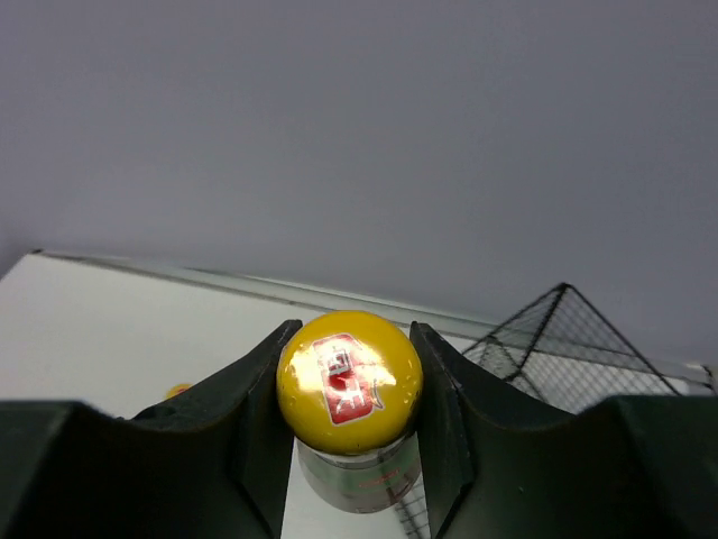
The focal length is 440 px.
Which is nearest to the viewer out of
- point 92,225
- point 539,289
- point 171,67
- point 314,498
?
point 314,498

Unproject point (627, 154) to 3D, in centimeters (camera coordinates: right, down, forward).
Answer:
(26.9, -11.2, 43.2)

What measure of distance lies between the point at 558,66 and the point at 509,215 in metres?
0.179

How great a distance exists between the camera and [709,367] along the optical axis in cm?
63.5

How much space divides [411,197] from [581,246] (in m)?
0.216

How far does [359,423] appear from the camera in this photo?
0.317ft

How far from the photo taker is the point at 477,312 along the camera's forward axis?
2.233ft

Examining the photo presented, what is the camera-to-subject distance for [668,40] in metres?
0.352

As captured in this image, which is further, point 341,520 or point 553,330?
point 553,330

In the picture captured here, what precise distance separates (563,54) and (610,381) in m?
0.457

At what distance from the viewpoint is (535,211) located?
1.677ft

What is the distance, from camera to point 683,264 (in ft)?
1.711

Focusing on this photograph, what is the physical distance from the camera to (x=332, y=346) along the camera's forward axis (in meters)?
0.103

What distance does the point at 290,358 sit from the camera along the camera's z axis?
0.106 m

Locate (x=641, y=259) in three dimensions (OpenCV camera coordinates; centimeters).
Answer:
(34.6, -0.9, 53.0)

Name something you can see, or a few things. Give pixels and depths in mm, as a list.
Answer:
- basket (561, 337): 662 mm

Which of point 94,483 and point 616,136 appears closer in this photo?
point 94,483

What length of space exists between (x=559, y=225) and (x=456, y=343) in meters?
0.234
